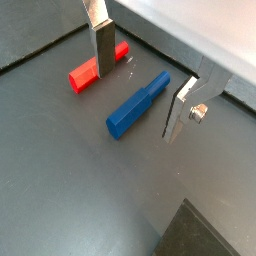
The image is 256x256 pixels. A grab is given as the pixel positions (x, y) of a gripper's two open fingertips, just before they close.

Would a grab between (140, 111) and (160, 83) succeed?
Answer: No

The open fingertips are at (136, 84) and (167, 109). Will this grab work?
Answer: Yes

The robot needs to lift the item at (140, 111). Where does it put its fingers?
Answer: [[127, 93], [157, 124]]

